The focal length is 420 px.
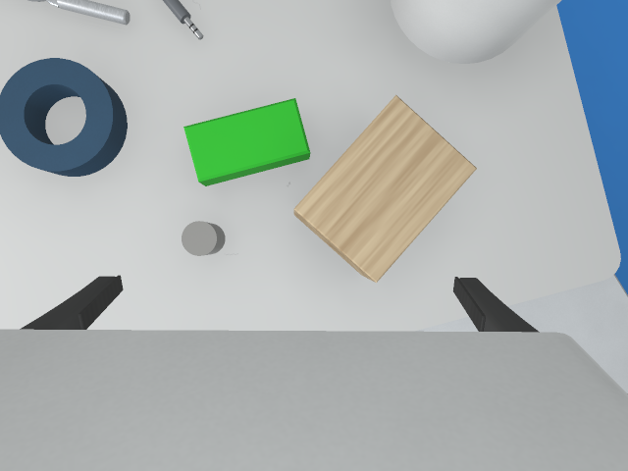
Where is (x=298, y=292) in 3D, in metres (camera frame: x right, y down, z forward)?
(-0.009, 0.033, 0.245)

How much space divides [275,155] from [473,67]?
131 millimetres

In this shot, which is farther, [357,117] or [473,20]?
[357,117]

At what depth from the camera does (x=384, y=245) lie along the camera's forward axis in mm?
199

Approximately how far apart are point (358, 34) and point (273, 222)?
0.397 feet

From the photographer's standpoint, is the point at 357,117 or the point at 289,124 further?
the point at 357,117

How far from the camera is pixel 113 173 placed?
24.1 centimetres

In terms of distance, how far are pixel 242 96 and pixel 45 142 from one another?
0.359ft

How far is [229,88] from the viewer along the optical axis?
0.245 metres

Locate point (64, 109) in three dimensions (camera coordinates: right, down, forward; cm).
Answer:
(-14.2, -7.2, 24.1)

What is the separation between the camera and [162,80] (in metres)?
0.243

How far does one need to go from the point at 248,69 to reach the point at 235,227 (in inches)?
3.62

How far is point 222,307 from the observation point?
0.243m

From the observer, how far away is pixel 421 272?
0.248 metres

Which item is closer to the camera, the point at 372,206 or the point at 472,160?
the point at 372,206

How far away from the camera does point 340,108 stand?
247 millimetres

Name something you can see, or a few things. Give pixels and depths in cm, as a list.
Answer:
- block (384, 189): 20.0 cm
- cap (202, 238): 21.7 cm

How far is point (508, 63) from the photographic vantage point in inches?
9.92
